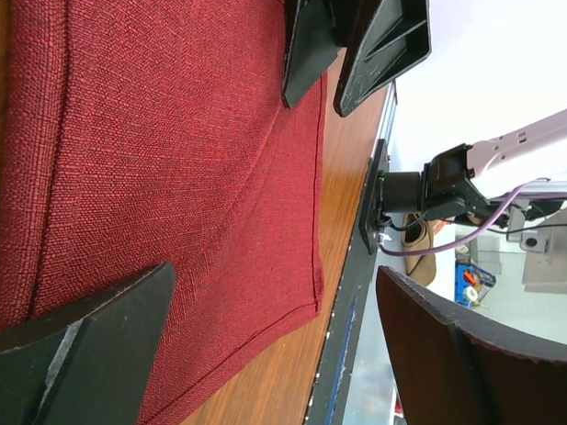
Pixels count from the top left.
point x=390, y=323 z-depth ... 12.5 centimetres
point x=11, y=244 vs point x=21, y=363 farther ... point x=11, y=244
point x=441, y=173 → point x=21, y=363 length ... 49.5 centimetres
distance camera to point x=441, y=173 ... 47.8 centimetres
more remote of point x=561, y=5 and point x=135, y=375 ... point x=561, y=5
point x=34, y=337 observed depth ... 7.5 centimetres
